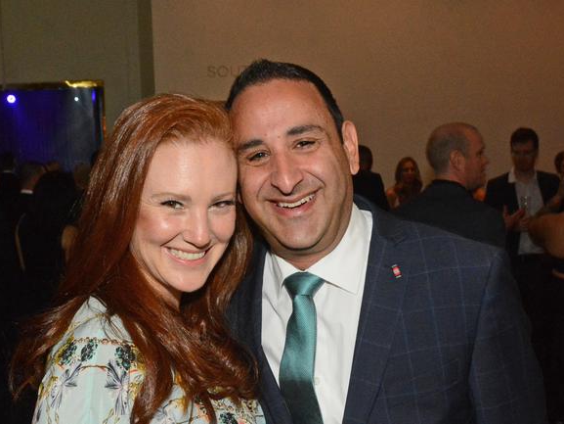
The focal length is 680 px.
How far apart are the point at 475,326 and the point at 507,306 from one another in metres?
0.10

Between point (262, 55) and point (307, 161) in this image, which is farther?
point (262, 55)

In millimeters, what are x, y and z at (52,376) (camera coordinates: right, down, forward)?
(-471, 337, 1404)

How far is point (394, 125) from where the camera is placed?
7690mm

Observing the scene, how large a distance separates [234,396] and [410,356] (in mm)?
439

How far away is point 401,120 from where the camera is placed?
7675 mm

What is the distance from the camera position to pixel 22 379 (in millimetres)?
1631

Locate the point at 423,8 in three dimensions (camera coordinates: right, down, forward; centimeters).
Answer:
(156, -224, 753)

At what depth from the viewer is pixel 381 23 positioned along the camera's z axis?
755 centimetres

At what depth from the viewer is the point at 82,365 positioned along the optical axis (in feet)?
4.56

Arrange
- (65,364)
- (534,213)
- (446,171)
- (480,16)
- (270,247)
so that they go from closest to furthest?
(65,364) < (270,247) < (446,171) < (534,213) < (480,16)

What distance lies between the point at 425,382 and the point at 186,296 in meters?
0.75

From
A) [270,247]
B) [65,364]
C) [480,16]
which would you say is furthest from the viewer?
[480,16]

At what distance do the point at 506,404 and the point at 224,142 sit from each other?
926 mm

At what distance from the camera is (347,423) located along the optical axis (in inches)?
62.8

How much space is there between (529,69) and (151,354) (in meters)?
7.02

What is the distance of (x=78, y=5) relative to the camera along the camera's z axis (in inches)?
337

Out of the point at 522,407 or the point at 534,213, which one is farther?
the point at 534,213

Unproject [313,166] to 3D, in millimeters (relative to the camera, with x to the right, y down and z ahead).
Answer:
(82, -117, 1785)

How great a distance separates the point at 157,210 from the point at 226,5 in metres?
6.41

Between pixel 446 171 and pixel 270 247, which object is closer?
pixel 270 247

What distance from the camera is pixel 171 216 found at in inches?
62.0

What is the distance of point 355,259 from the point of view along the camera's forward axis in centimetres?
183
